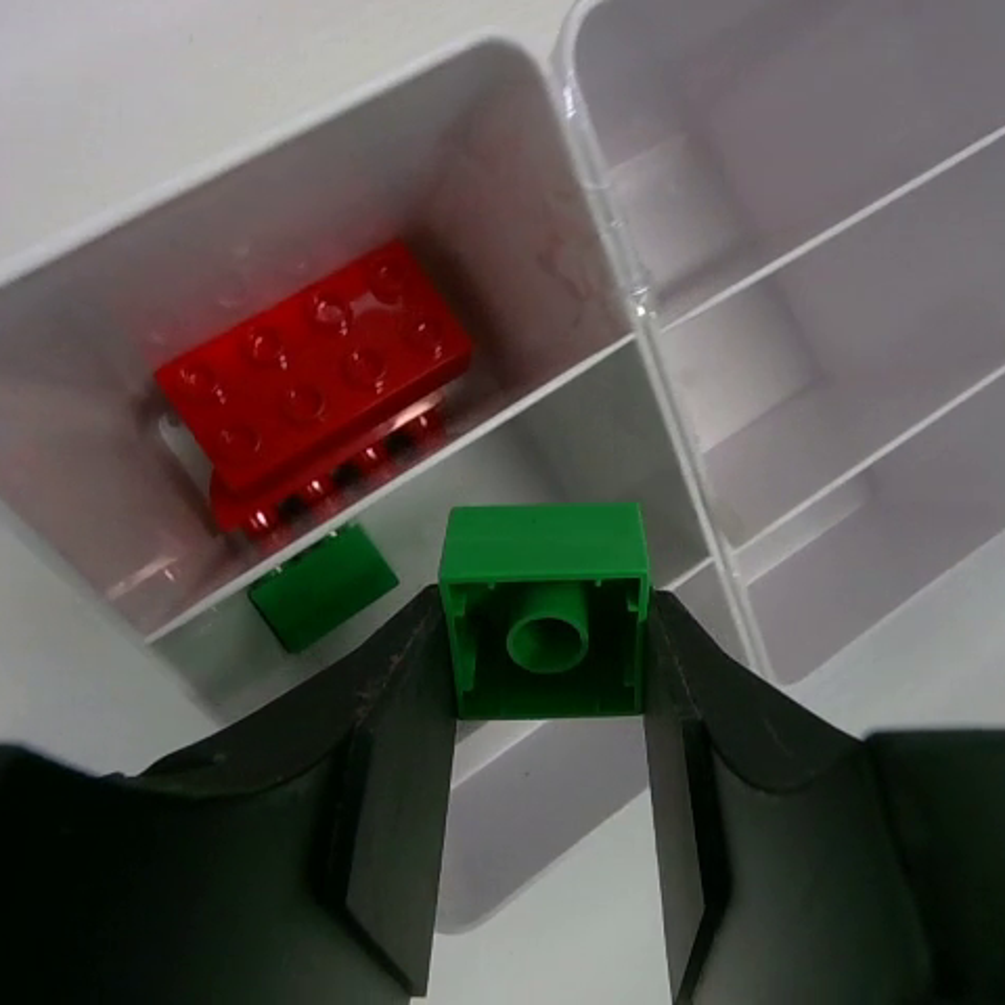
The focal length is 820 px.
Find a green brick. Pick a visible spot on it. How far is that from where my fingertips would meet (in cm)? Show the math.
Where the fingertips would meet: at (550, 605), depth ~ 14.9 cm
Green brick: at (545, 585), depth ~ 13.0 cm
Ahead = object depth - fingertip depth = 13.0 - 14.9 = -1.9 cm
Right of the fingertips ~ 0.0 cm
Down from the fingertips ~ -0.6 cm
Straight-line distance = sqrt(ahead**2 + right**2 + down**2) = sqrt((-1.9)**2 + 0.0**2 + (-0.6)**2) = 2.0 cm
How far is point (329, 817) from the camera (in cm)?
7.0
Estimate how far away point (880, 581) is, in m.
0.235
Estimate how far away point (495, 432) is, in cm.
24.6
